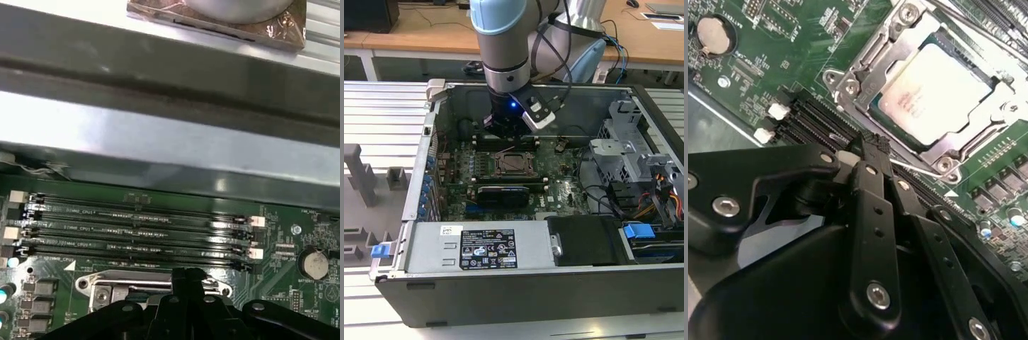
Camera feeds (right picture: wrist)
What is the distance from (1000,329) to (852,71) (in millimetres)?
129

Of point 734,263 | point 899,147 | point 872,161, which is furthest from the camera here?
point 899,147

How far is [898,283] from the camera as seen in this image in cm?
6.9

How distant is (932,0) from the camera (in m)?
0.135

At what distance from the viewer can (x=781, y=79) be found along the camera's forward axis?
6.84 inches

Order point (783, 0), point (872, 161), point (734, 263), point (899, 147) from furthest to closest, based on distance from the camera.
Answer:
point (899, 147) → point (783, 0) → point (872, 161) → point (734, 263)

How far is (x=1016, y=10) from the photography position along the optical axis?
0.430 feet

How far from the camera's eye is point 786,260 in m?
0.068

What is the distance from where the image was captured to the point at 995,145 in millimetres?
168

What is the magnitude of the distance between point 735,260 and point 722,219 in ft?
0.037

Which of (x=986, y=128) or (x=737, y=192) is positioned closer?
(x=737, y=192)

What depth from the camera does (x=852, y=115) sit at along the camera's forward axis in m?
0.174

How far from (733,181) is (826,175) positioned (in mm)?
37

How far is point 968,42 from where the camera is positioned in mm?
140

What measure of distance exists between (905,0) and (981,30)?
0.038m

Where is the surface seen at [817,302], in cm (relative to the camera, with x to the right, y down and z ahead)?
(-0.8, 2.8, 6.3)

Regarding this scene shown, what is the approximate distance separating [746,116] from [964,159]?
5.45 inches

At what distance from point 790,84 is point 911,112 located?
7.3 centimetres

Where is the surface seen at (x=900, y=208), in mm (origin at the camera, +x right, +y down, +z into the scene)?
(15, 14, 108)

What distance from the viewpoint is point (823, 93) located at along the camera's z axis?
0.173 m

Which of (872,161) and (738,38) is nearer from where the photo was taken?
(872,161)

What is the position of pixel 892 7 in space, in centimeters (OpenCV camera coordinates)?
(1.6, -7.6, 13.9)

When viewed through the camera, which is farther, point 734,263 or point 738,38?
point 738,38
